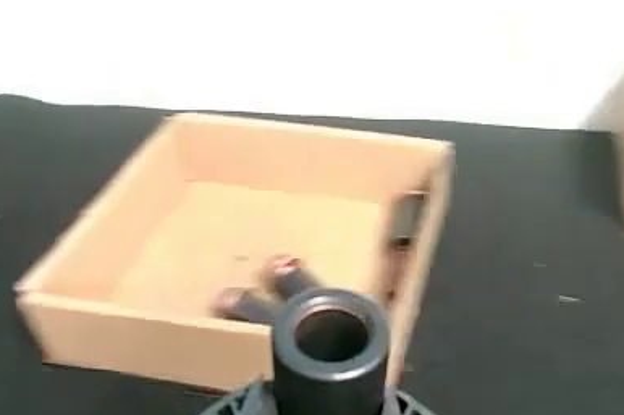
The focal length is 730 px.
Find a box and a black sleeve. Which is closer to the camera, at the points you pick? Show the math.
Box: at (96, 270), depth ≈ 34.2 cm
Black sleeve: at (327, 378), depth ≈ 10.7 cm
Depths: 10.7 < 34.2
Answer: black sleeve
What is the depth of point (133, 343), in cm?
30.7
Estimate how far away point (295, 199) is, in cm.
41.8
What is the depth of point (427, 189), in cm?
39.7
